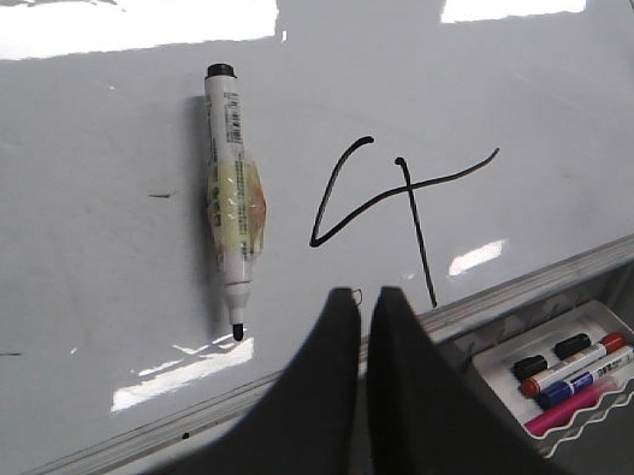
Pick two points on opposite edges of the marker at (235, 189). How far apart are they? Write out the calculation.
True span ≈ 13.1 cm
Edge pixels: (227, 65), (244, 325)
Apparent span = √((244 - 227)² + (325 - 65)²) = 261 px
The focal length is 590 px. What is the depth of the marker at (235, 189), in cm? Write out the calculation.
Distance = focal length × true span / apparent span = 590 × 13.1 / 261 = 29.6 cm
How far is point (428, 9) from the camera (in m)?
0.419
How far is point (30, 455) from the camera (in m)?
0.241
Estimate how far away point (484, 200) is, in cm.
40.7
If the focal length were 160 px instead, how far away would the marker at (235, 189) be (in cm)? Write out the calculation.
Distance = focal length × true span / apparent span = 160 × 13.1 / 261 = 8.0 cm
